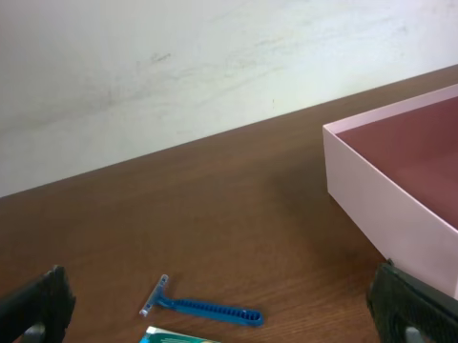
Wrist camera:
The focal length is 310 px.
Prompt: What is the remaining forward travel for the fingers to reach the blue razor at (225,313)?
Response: 4.7 inches.

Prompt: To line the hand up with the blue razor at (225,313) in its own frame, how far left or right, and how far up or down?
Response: 0.1 inches right, 6.3 inches down.

